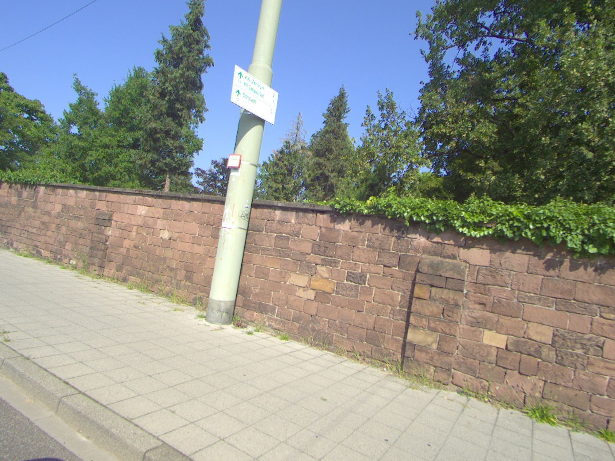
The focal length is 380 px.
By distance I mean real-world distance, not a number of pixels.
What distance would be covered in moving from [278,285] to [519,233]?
330 centimetres

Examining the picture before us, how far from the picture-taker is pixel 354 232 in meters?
5.31

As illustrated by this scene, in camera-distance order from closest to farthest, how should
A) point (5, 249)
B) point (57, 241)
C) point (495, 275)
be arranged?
1. point (495, 275)
2. point (57, 241)
3. point (5, 249)

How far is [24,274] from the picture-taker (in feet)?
24.7

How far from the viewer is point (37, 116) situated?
138 ft

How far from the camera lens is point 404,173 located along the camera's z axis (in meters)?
12.1

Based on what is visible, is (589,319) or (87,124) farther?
(87,124)

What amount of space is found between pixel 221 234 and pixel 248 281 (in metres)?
0.98

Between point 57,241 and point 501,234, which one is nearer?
point 501,234

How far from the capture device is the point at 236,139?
5.93m

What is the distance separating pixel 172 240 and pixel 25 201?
6.41 meters

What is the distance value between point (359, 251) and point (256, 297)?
6.21ft

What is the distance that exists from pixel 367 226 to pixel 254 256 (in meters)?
1.96

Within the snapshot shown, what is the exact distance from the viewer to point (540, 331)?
13.3 ft

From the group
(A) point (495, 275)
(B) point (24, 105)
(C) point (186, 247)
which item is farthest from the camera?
(B) point (24, 105)

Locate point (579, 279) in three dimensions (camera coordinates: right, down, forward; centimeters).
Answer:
(279, 49, 394)

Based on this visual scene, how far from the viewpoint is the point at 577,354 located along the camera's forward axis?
12.6ft

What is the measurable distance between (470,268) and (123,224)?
6905 millimetres

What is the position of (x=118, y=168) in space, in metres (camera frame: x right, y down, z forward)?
(-17.33, -5.46, 34.49)

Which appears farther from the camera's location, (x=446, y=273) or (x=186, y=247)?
(x=186, y=247)

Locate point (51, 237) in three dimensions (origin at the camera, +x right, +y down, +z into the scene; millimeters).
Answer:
(-6591, 165, 9629)

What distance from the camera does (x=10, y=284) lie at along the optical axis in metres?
6.37

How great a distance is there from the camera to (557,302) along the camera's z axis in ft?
13.1
